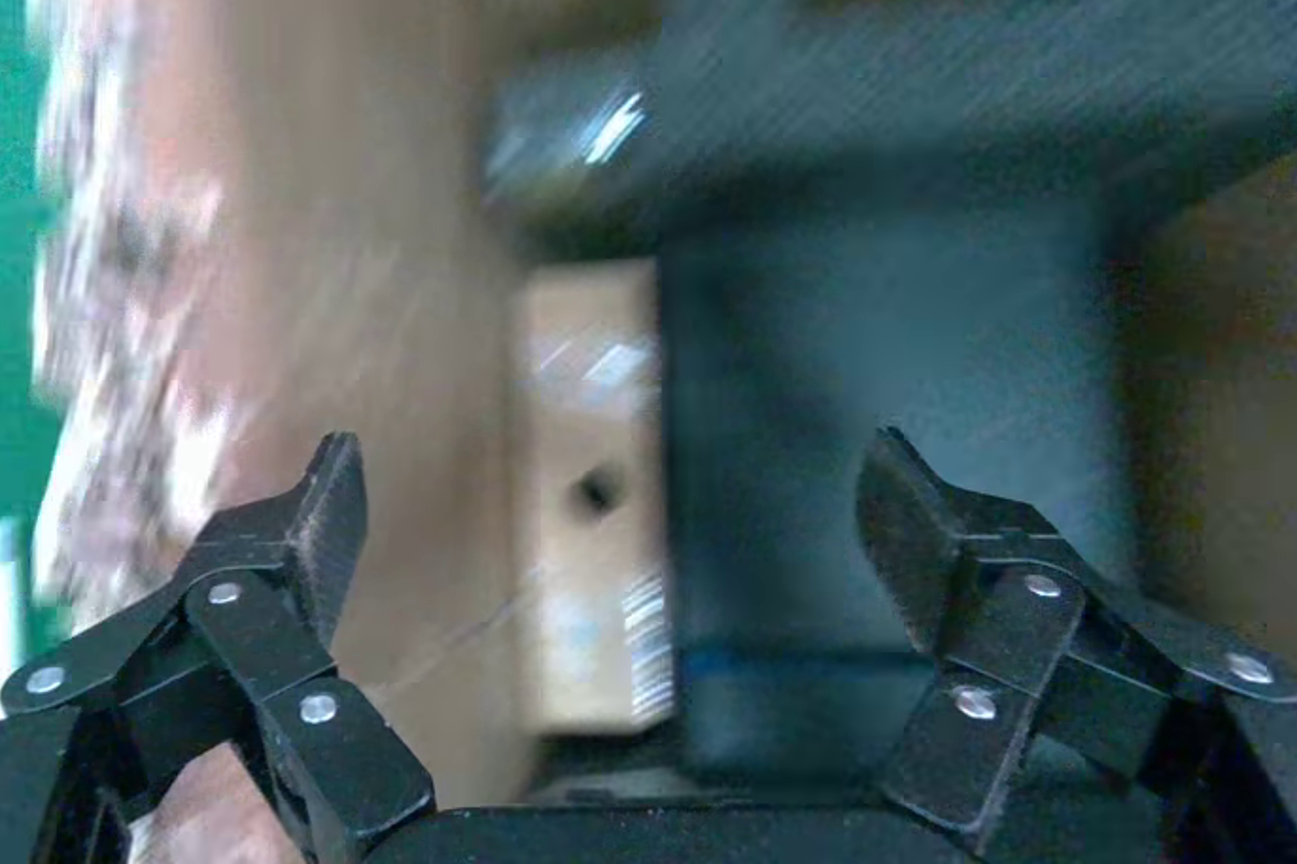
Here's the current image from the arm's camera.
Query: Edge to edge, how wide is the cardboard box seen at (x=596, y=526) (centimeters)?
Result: 5.3
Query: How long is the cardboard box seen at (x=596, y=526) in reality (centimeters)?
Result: 18.2
